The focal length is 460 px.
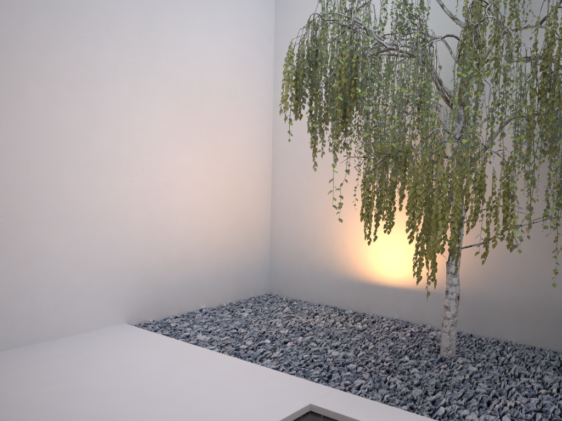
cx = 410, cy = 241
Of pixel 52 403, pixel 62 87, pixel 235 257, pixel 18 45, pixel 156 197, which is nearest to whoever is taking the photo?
pixel 52 403

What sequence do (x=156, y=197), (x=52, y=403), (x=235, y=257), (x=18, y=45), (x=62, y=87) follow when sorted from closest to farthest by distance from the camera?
(x=52, y=403), (x=18, y=45), (x=62, y=87), (x=156, y=197), (x=235, y=257)

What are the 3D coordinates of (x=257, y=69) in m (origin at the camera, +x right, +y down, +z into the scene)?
(-1.52, -1.67, 4.47)

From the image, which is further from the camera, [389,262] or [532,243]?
[389,262]

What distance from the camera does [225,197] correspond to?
4.31 meters

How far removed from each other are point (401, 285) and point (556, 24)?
8.15 ft

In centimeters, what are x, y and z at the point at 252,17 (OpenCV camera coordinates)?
(-154, -212, 436)

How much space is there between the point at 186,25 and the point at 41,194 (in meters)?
1.75

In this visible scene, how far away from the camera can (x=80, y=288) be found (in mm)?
3326

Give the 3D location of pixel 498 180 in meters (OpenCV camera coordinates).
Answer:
(0.66, -0.48, 3.57)

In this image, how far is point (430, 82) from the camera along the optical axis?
2.27 meters

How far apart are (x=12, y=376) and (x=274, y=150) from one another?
2840mm

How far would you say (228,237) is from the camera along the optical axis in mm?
4383

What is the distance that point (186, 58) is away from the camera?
385 centimetres

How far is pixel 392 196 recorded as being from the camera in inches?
97.0

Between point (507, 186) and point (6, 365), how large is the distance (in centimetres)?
307

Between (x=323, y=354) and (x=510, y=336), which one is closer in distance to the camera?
(x=323, y=354)

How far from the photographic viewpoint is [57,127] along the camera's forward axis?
3.10 meters

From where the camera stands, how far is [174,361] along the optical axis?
9.53 ft

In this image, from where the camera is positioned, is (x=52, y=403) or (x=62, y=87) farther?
(x=62, y=87)

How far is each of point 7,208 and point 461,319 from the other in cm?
323

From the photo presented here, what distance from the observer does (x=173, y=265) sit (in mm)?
3928

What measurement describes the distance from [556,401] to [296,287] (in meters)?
2.92
